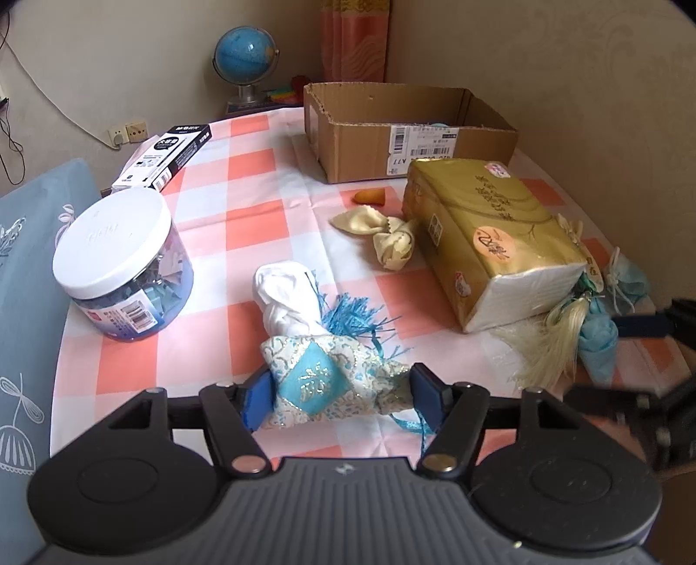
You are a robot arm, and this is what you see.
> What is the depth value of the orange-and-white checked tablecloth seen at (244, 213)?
roughly 28.8 centimeters
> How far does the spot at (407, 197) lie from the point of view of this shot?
roughly 26.6 centimeters
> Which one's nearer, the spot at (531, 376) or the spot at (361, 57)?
the spot at (531, 376)
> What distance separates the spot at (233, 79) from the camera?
roughly 85.6 centimeters
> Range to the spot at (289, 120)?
roughly 41.5 centimeters
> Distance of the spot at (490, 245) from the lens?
roughly 18.2 centimeters
